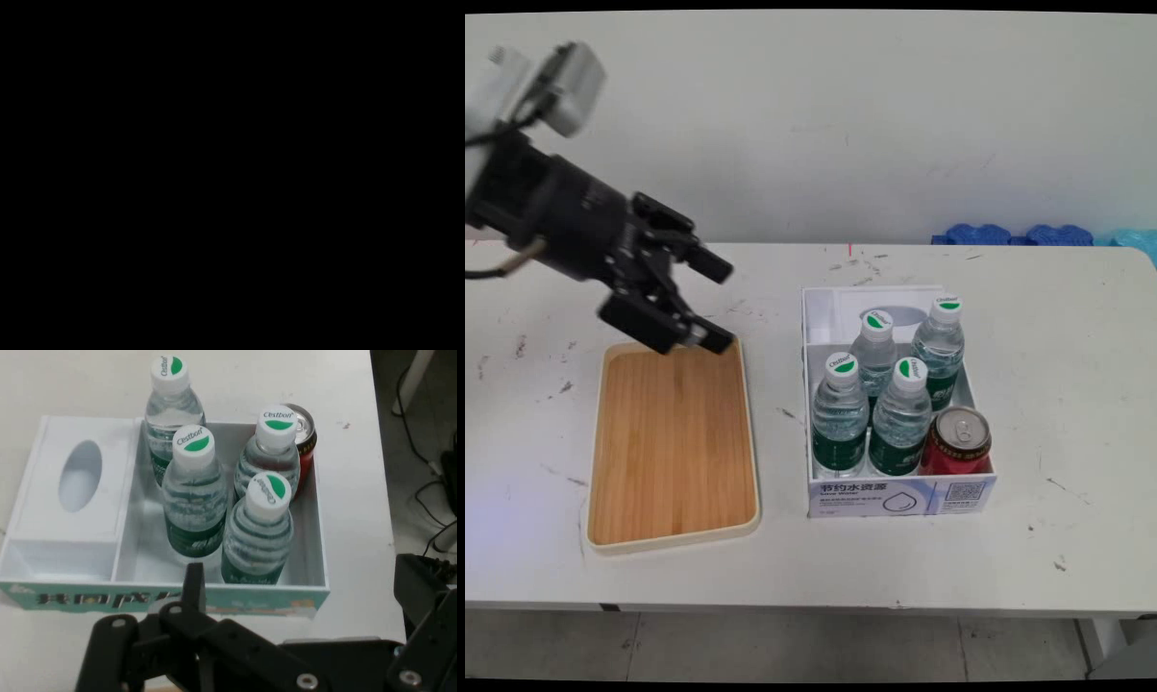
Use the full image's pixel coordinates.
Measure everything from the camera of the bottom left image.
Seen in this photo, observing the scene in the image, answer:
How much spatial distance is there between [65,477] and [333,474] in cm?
31.7

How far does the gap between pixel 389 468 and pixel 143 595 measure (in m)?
1.02

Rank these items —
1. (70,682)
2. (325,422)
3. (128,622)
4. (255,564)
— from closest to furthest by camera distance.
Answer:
(128,622) < (255,564) < (70,682) < (325,422)

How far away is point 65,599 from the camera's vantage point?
0.41 m

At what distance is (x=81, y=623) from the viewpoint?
0.44m

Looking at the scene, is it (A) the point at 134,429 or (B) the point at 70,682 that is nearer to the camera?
(B) the point at 70,682

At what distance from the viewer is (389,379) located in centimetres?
143.9

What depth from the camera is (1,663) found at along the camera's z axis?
0.41 metres

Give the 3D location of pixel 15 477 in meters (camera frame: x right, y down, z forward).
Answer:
(-0.257, -0.051, 0.525)

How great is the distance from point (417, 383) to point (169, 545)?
107.8 centimetres

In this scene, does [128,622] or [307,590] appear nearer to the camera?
[128,622]

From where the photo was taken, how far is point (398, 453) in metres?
1.27

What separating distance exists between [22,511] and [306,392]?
0.41 metres

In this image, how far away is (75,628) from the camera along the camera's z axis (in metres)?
0.44

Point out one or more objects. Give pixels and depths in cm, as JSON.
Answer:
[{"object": "box", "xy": [72, 596], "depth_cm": 40.4}, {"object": "bottles", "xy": [193, 493], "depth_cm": 35.1}, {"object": "can", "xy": [306, 429], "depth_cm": 42.9}]

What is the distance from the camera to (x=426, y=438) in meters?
1.31

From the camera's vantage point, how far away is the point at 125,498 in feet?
1.40

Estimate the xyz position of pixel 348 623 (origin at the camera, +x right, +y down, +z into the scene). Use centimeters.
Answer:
(12.4, 10.7, 45.1)
